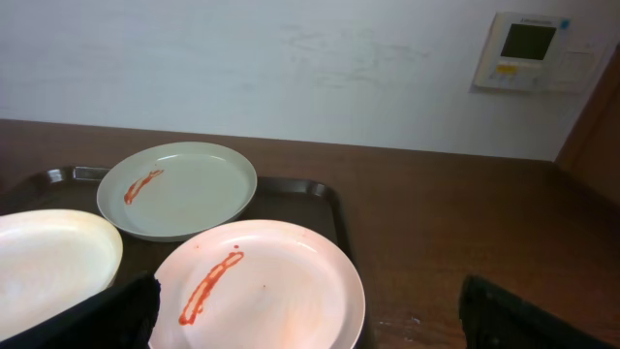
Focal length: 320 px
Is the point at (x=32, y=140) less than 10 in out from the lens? No
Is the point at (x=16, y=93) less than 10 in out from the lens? No
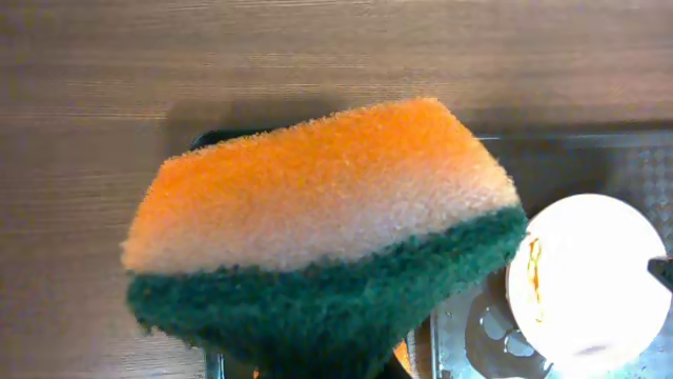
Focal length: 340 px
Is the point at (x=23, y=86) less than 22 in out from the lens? Yes
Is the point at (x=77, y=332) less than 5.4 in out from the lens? No
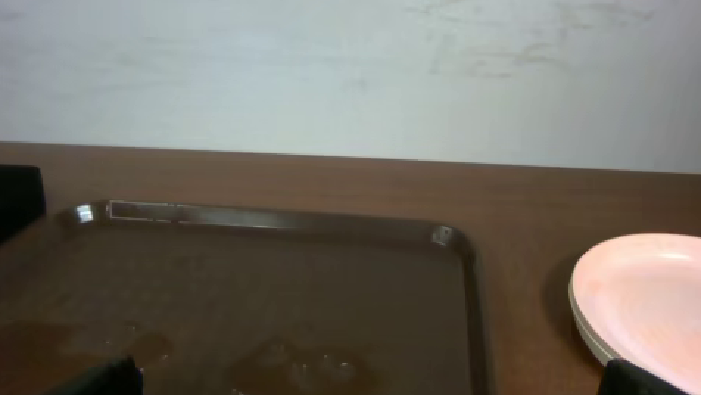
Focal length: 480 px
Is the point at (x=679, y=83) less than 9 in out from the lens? No
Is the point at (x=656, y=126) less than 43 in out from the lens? Yes
